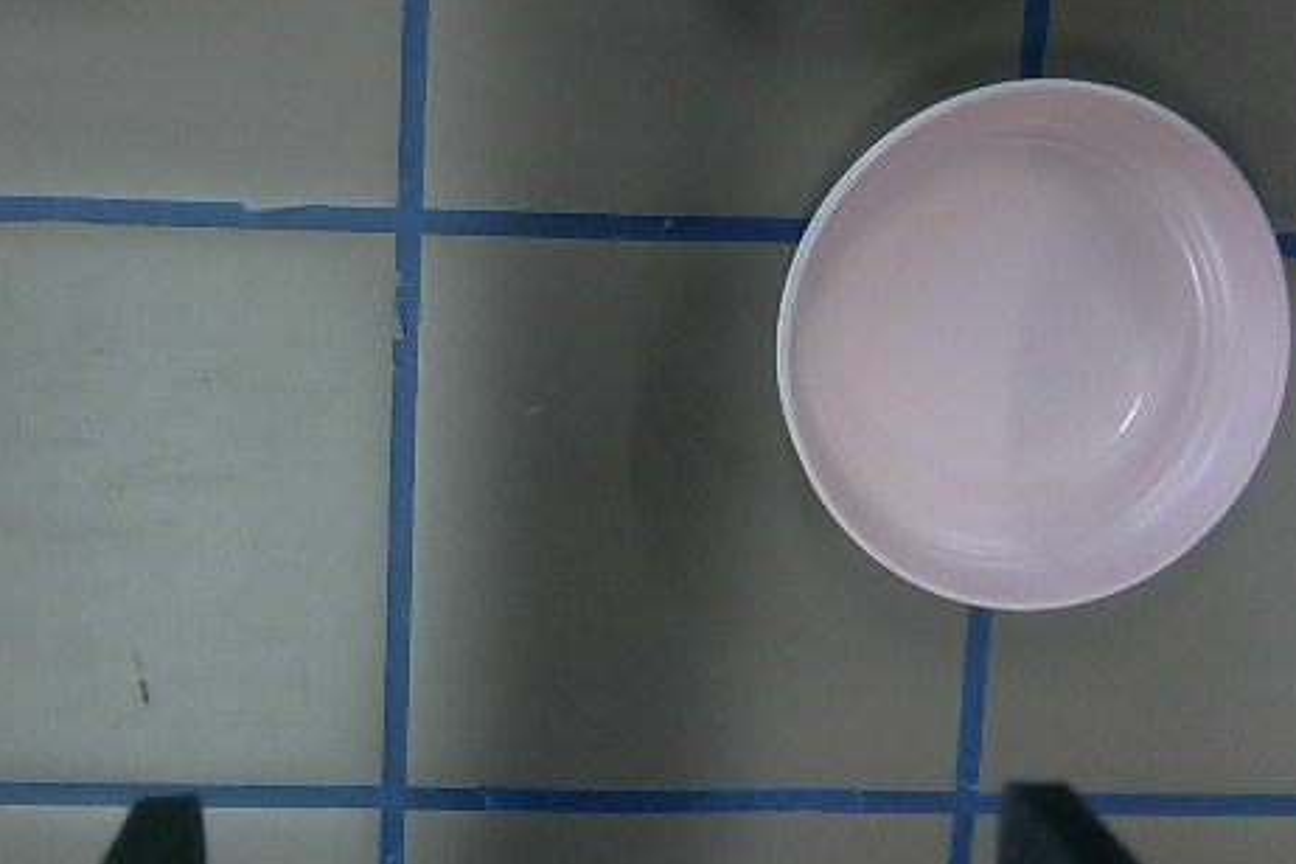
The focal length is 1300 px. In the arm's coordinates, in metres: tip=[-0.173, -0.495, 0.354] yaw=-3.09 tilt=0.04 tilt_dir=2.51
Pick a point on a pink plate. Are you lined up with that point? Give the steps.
Pink plate: at (1036, 312)
Spot straight below the gripper: (495, 377)
Error right in the picture ≈ 0.216 m
Error up in the picture ≈ 0.024 m
Picture right, in the arm's axes = (cos(yaw), sin(yaw)) = (cos(-3.09), sin(-3.09)) = (-0.999, -0.052)
Picture up, in the arm's axes = (-sin(yaw), cos(yaw)) = (0.052, -0.999)
Move = error right × picture right + error up × picture up = 0.216 × (-0.999, -0.052) + 0.024 × (0.052, -0.999) = (-0.215, -0.035) m
New position = tip + move = (-0.173, -0.495) + (-0.215, -0.035) = (-0.388, -0.530) m
Length of the move = √((-0.215)² + (-0.035)²) = 0.218 m
Lined up (within 0.02 m)? 0.218 ≥ 0.02, so no
